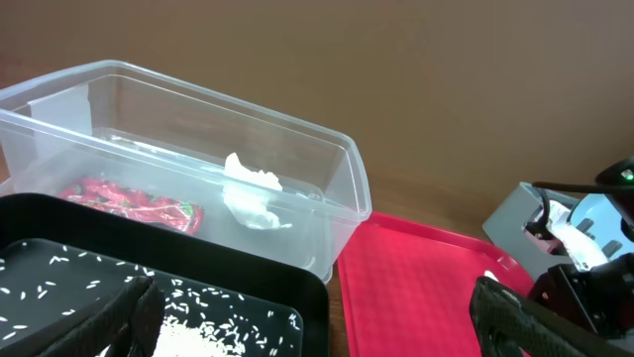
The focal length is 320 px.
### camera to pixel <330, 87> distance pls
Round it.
About 23 inches

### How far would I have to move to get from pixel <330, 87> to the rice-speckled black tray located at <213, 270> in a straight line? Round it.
About 16 inches

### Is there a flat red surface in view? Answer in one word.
Yes

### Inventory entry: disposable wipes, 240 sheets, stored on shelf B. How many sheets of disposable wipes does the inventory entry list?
The inventory entry lists 240 sheets of disposable wipes.

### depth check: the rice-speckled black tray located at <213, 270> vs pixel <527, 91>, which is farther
Pixel <527, 91>

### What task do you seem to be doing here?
Possibly cleaning up scattered white grains

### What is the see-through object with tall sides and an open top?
A clear plastic bin

